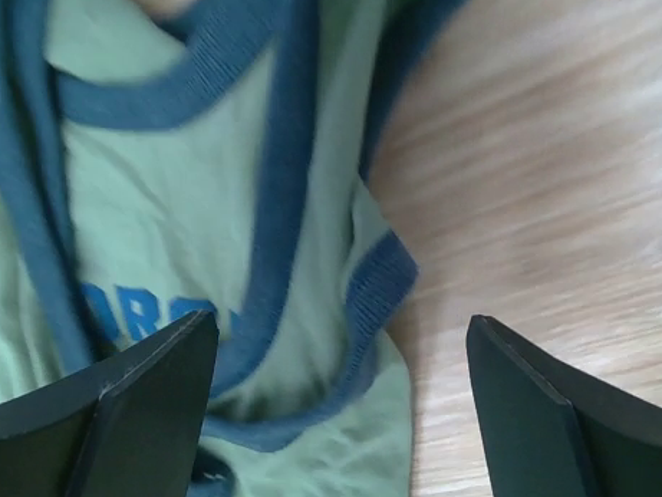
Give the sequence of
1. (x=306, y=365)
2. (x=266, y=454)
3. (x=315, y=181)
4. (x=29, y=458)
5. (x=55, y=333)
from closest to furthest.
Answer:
1. (x=29, y=458)
2. (x=315, y=181)
3. (x=306, y=365)
4. (x=266, y=454)
5. (x=55, y=333)

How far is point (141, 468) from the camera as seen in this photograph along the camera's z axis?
0.322ft

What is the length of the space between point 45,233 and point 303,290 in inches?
4.32

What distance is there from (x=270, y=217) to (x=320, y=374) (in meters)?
0.053

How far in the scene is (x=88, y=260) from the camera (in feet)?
0.736

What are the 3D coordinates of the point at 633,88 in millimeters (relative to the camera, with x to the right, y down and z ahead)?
(75, -40, 136)

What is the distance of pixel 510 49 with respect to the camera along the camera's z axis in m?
0.145

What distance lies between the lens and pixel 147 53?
0.177 metres

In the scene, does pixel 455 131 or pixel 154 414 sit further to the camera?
pixel 455 131

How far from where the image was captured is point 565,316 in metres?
0.159

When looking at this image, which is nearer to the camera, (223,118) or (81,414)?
(81,414)

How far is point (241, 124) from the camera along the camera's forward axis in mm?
169

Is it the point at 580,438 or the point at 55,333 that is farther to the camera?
the point at 55,333

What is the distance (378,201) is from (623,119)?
0.230 ft

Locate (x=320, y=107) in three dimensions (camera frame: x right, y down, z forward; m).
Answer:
(-0.003, -0.038, 0.153)

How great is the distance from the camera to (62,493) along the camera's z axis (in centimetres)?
7.2

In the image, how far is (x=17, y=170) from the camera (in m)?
0.205

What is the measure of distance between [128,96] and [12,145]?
0.051 m

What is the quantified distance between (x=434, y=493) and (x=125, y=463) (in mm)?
136

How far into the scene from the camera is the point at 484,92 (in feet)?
0.494

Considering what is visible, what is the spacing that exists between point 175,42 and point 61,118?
0.061 meters

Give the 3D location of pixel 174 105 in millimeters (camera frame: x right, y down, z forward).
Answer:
(-49, -45, 178)

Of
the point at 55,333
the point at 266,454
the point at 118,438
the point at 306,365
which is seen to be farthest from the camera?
the point at 55,333
